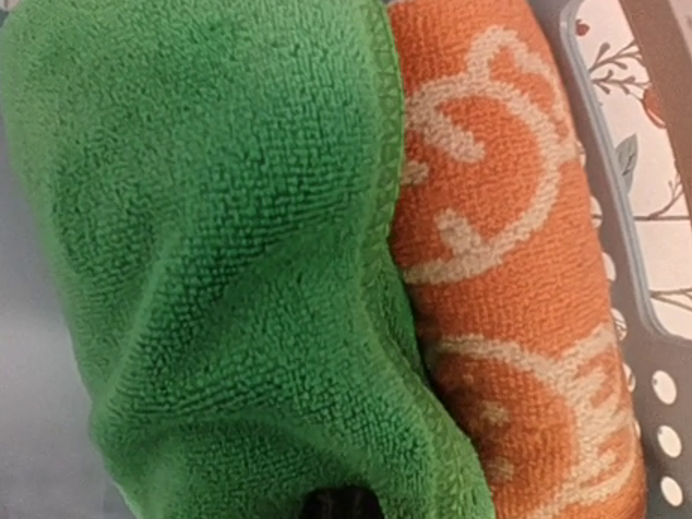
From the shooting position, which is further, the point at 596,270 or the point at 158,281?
the point at 596,270

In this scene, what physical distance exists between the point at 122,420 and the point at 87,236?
3.1 centimetres

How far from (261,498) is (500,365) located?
49mm

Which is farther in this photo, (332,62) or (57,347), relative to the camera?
(57,347)

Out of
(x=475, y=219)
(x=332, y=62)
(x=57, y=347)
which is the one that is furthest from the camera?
(x=57, y=347)

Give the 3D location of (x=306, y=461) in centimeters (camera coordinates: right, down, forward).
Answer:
(-0.6, 3.2, 7.8)

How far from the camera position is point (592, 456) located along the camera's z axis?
0.300ft

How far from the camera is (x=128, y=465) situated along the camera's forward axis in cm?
8.3

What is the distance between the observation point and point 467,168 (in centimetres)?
8.9

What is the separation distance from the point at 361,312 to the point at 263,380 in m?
0.018

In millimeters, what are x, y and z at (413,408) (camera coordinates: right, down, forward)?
(11, 24, 78)

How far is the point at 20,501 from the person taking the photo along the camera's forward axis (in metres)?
0.133

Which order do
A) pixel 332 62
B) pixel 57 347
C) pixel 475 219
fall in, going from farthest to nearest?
1. pixel 57 347
2. pixel 475 219
3. pixel 332 62

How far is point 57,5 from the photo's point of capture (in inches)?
2.69

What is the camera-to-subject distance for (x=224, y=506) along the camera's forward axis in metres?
0.077

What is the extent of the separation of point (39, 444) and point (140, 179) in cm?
11.5

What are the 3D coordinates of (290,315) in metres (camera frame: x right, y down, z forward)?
(-0.008, 0.008, 0.074)

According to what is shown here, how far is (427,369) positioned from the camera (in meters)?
0.100

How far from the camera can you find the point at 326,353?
75 mm

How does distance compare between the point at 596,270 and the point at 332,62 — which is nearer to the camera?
the point at 332,62

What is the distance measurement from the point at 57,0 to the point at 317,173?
0.054 meters

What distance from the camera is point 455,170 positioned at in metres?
0.089

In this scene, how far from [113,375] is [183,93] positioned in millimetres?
47
